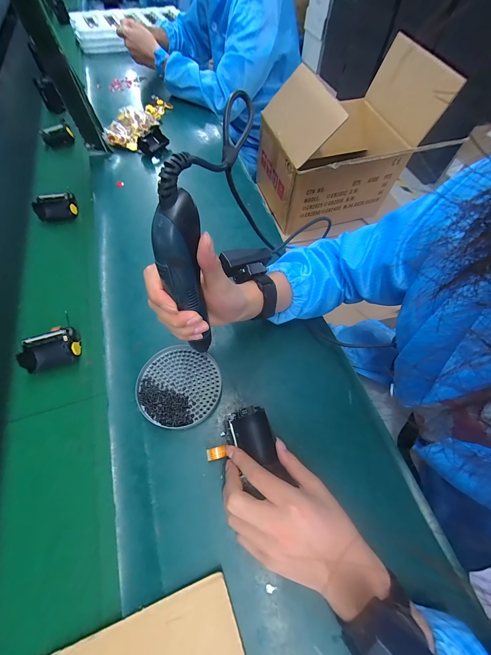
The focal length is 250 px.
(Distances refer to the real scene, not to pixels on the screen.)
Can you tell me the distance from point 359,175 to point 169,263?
0.704 metres

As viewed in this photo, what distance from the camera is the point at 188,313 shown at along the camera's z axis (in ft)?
0.826

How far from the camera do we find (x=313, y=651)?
247mm

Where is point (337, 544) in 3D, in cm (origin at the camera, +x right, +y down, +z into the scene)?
(8.6, 20.3, 23.3)

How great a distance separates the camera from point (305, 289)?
0.360m

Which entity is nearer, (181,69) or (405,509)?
(405,509)

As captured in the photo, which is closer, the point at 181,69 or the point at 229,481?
the point at 229,481

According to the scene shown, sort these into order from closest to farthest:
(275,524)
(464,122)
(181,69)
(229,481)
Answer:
(275,524) < (229,481) < (464,122) < (181,69)

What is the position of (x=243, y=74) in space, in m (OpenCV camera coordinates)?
(-0.007, -0.761, 0.749)

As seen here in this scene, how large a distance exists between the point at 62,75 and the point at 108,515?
769 mm

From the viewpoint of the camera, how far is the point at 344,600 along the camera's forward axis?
226 mm

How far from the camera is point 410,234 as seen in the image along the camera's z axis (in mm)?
294

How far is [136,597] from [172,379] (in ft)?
0.747

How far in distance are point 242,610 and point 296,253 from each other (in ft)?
1.412

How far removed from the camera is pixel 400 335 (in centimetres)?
31.9

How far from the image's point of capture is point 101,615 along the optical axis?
0.255 meters

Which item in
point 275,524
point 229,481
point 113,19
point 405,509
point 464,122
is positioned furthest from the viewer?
point 113,19

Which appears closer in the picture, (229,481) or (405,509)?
(229,481)

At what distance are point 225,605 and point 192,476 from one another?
0.121m

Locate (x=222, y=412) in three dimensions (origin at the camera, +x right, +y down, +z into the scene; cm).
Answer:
(-3.3, 11.9, 34.6)

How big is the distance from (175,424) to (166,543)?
0.403ft

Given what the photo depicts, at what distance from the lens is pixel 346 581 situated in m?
0.226

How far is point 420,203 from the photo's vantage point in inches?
11.06
